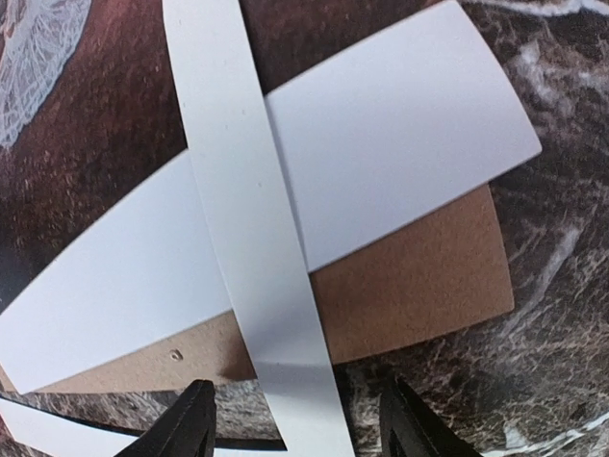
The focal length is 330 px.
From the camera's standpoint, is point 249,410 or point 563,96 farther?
point 249,410

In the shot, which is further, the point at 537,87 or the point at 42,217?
the point at 42,217

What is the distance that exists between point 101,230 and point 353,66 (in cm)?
10.0

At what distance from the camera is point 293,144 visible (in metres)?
0.09

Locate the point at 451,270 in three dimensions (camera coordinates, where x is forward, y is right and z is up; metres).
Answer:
(0.084, 0.040, -0.012)

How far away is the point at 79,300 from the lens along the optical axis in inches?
4.42

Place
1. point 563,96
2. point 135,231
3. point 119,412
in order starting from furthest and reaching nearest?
point 119,412 > point 135,231 > point 563,96

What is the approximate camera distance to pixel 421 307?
0.284 feet

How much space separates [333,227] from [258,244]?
0.02 meters

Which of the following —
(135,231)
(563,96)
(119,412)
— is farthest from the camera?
(119,412)

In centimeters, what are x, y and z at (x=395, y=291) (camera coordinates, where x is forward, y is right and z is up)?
(8.7, 2.5, -1.7)

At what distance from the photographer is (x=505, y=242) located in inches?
3.33

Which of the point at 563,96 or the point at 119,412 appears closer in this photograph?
the point at 563,96

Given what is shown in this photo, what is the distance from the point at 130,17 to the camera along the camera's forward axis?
9.0 cm

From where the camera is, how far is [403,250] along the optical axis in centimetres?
8.5

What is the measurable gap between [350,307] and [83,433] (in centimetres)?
18.0

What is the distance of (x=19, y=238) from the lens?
11.6 centimetres

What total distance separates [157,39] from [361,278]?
3.91 inches

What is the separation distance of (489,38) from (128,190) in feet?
0.41

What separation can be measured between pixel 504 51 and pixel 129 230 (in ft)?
0.43

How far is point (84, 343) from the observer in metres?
0.12

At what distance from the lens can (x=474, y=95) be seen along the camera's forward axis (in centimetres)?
7.5

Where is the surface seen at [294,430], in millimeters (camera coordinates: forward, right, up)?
(104, -3, -73)
